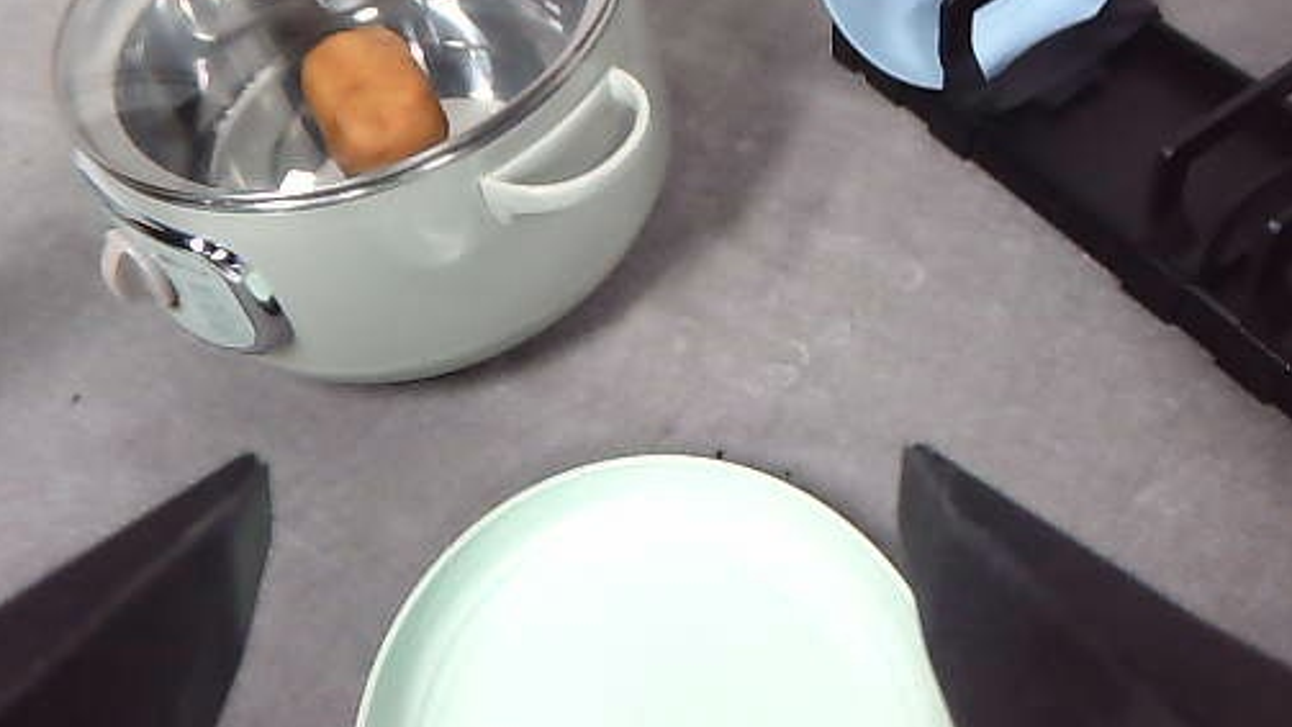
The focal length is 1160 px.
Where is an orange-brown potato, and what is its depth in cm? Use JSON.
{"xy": [371, 98], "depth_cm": 48.8}
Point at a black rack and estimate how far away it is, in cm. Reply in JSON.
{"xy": [1226, 199], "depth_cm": 47.5}
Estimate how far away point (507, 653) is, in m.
0.42
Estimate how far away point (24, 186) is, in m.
0.64
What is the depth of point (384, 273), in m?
0.43
